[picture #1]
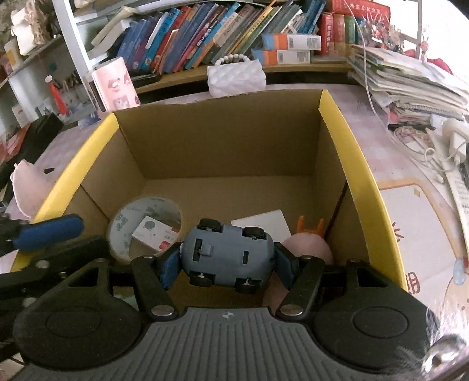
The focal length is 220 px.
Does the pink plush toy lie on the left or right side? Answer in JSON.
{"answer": "right"}
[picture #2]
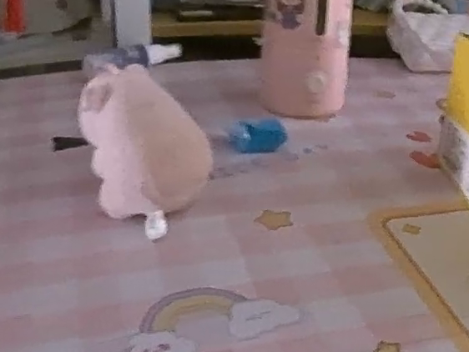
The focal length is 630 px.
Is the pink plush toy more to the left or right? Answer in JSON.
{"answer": "left"}
